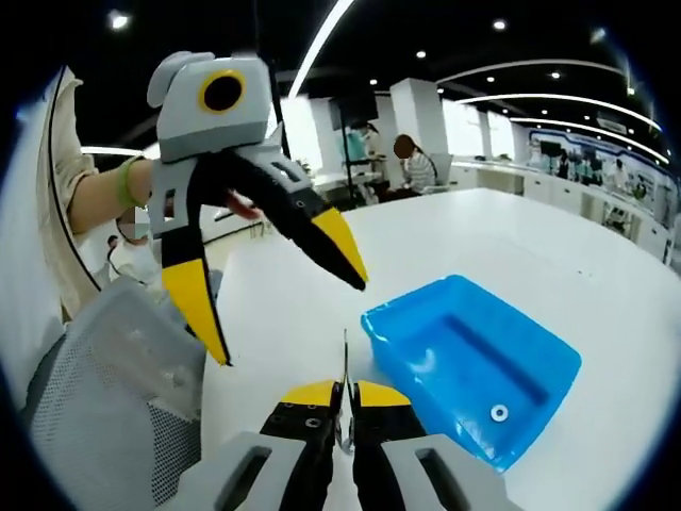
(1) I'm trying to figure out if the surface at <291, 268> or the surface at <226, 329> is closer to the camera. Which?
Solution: surface at <226, 329>
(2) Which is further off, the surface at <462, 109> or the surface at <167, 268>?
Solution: surface at <462, 109>
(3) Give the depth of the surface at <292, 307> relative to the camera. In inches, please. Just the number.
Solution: 12.3
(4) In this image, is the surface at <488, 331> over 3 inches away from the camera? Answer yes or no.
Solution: yes
